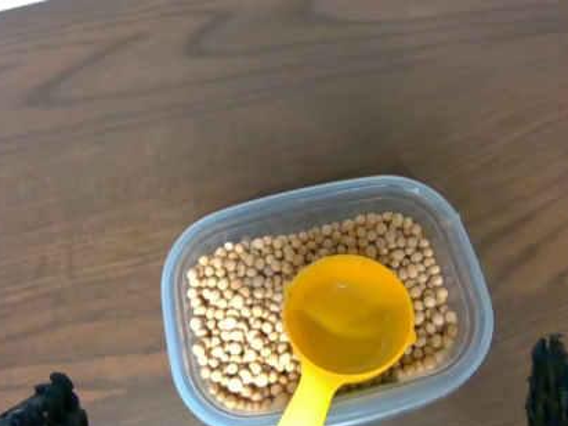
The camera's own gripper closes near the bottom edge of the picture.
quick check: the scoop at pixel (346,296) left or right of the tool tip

right

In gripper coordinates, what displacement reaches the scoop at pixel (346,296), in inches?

right by 1.2in, down by 2.0in, forward by 5.2in

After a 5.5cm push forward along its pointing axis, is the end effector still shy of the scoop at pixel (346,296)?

yes

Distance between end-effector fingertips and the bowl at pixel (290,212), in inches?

6.4in

